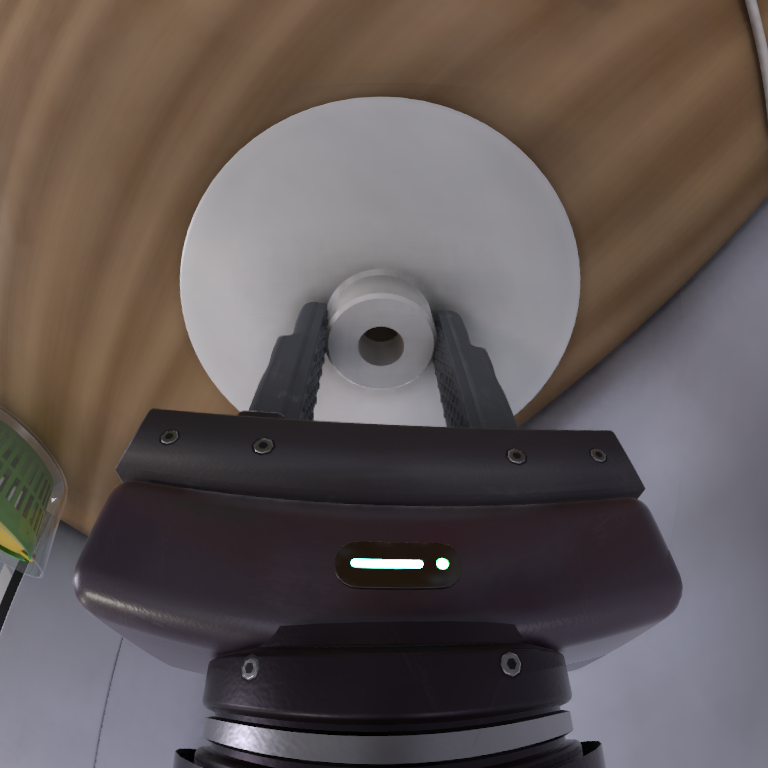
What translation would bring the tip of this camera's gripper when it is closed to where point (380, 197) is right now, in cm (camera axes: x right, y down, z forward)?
(0.0, -4.6, -2.9)

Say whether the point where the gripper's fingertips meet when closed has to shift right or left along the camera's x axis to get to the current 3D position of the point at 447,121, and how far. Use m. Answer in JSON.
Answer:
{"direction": "right", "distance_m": 0.024}

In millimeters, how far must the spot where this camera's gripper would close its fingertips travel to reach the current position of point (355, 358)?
21

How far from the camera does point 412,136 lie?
119 mm

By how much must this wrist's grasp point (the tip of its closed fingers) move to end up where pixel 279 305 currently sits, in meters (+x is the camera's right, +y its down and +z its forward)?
(-0.044, -0.009, -0.003)

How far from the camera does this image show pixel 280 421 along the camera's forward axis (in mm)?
77

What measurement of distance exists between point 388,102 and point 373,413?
14.4 cm

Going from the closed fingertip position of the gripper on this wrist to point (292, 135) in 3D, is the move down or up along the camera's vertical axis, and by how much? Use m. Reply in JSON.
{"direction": "up", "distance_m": 0.066}

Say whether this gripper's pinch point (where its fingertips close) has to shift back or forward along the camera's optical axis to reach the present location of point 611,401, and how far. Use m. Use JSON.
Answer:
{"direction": "forward", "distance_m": 0.035}

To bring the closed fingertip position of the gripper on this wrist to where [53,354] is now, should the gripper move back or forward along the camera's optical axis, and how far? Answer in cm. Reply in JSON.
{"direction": "forward", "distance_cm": 4.1}

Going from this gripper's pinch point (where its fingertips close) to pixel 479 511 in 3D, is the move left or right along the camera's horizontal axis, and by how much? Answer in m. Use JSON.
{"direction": "right", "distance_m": 0.018}

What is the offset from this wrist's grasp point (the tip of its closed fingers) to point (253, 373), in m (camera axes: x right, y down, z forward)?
(-0.063, 0.019, 0.019)

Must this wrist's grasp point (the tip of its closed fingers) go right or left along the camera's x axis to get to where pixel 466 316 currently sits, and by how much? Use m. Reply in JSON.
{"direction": "right", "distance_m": 0.038}

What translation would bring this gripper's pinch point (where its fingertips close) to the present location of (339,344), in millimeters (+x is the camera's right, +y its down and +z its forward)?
(-16, 9, -15)

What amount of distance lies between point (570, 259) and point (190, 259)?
16.4 cm

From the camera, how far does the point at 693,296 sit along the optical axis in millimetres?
174

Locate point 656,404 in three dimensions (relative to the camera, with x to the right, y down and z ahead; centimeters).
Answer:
(14.6, 1.1, 17.0)

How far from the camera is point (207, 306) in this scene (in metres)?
0.158

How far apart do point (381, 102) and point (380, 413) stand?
0.144 m

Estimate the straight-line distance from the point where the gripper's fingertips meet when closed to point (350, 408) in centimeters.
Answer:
5.2
